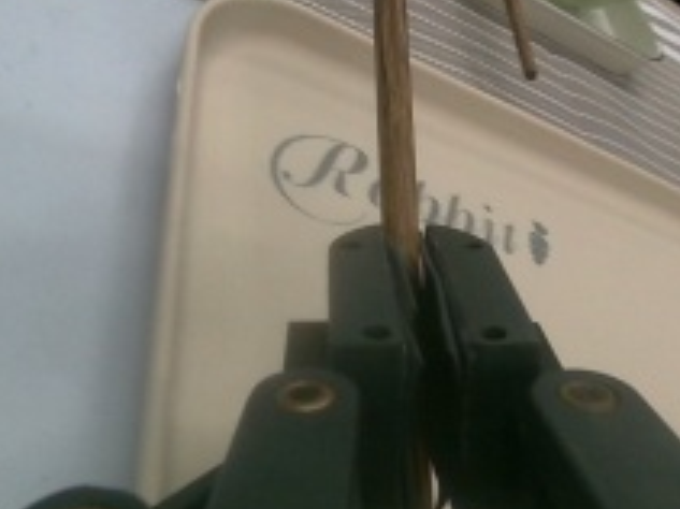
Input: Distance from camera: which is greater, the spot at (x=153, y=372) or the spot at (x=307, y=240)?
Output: The spot at (x=307, y=240).
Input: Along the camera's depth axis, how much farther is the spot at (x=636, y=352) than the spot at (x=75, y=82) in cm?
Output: 6.6 cm.
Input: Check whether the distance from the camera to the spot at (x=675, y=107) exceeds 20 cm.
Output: Yes.
